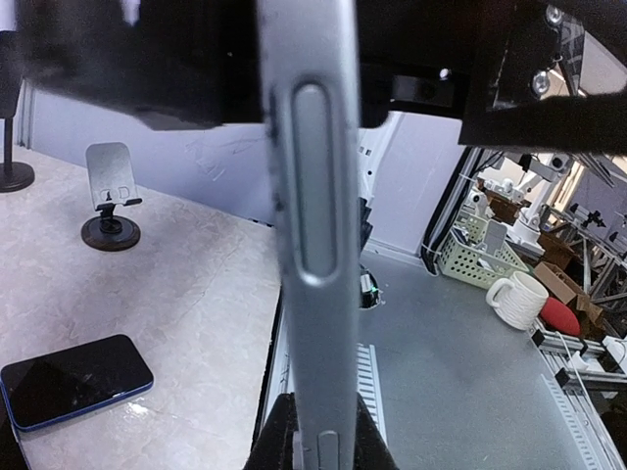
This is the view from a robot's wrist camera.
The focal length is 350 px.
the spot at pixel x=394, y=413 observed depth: 34.7 cm.
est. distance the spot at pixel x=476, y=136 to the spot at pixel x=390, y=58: 3.5 cm.
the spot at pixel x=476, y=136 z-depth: 9.4 cm.
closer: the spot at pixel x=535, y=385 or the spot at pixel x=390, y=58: The spot at pixel x=390, y=58.
